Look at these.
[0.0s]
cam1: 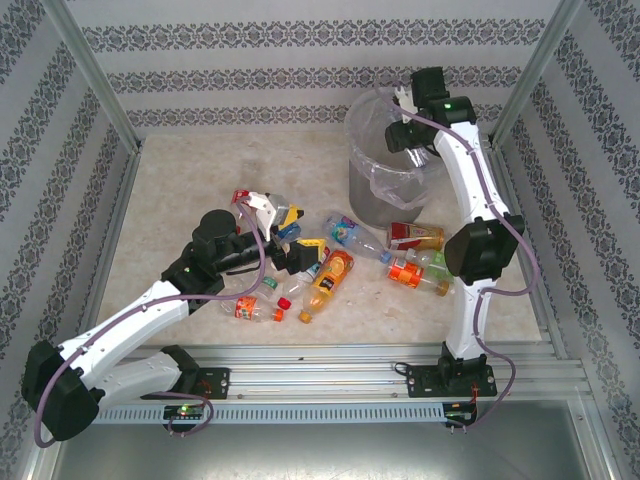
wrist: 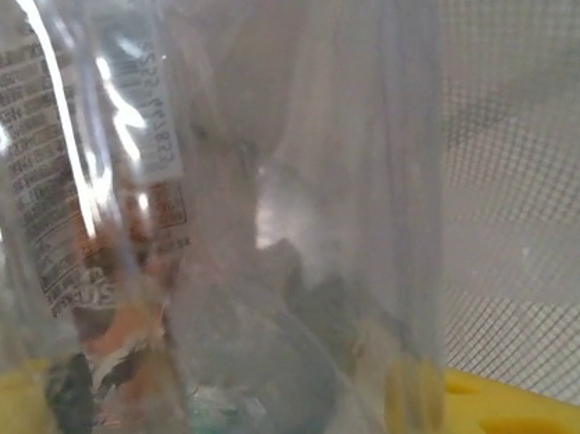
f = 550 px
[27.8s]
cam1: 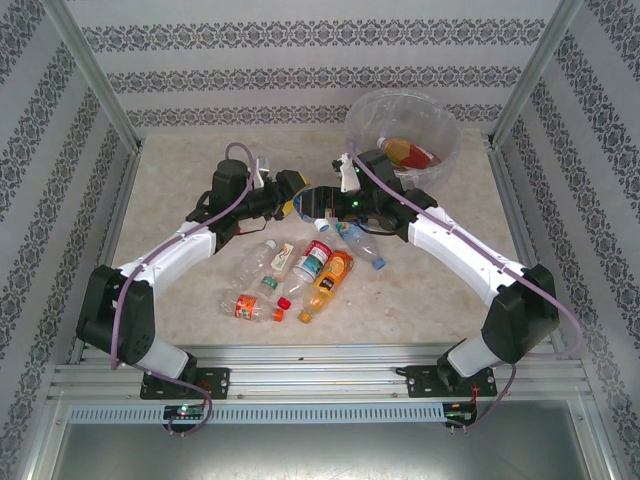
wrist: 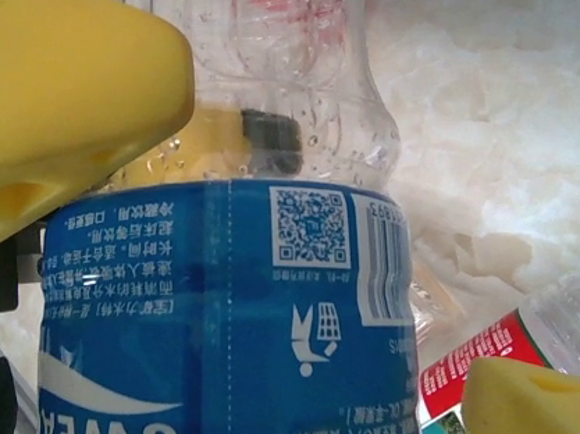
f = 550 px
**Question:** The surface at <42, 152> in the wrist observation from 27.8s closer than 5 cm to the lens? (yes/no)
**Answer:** no

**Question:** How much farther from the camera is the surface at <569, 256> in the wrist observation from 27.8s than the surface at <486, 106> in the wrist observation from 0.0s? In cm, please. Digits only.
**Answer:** 10.8

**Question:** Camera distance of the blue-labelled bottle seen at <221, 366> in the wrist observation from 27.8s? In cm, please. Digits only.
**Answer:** 7.3

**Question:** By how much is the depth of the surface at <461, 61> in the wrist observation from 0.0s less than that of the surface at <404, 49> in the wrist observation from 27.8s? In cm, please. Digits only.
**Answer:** 18.2

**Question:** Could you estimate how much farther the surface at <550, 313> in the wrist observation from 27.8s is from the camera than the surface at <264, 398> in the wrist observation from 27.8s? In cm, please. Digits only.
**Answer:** 19.3

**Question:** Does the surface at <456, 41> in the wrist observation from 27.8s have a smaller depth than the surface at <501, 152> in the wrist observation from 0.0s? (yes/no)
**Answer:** no

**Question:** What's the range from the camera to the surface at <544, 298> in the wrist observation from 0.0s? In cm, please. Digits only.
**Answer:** 18.1

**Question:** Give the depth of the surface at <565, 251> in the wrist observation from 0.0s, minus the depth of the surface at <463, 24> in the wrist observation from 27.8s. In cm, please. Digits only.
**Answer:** -16.1

